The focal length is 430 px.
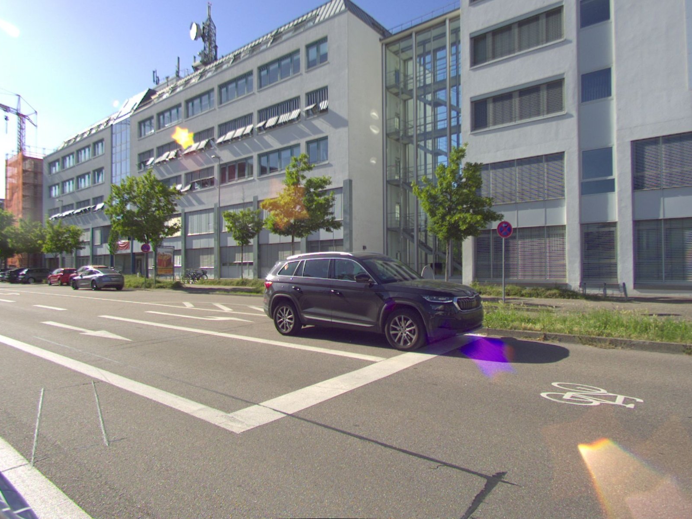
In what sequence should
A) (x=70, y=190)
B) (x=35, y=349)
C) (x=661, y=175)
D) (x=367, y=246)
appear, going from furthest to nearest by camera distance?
(x=70, y=190) → (x=367, y=246) → (x=661, y=175) → (x=35, y=349)

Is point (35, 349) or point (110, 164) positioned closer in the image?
point (35, 349)

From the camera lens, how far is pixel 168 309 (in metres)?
15.0

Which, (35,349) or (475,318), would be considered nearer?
(475,318)

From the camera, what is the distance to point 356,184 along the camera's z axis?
30.0m

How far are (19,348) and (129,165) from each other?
152ft

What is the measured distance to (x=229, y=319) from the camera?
11920 mm

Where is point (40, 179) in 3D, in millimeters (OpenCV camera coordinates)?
(-51617, -13179, 70952)

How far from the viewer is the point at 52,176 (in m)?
64.0

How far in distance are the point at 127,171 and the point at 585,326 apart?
5303 centimetres

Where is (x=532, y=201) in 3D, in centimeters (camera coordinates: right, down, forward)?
(946, -285, 2229)

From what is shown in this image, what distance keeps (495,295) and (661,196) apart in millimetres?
8203

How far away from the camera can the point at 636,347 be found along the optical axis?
7.04 meters

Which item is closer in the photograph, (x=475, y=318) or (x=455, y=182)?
(x=475, y=318)

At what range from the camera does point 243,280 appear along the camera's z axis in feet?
99.4

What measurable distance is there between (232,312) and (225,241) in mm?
25341

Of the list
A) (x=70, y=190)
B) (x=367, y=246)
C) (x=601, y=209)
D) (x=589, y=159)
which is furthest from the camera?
(x=70, y=190)

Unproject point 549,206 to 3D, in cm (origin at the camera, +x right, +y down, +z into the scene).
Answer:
(1008, -254, 2186)

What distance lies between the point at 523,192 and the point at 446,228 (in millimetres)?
5621

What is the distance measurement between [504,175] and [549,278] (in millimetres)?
5631

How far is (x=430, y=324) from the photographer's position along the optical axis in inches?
273

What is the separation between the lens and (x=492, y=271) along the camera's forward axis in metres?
23.6

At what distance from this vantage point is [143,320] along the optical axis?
11.8m
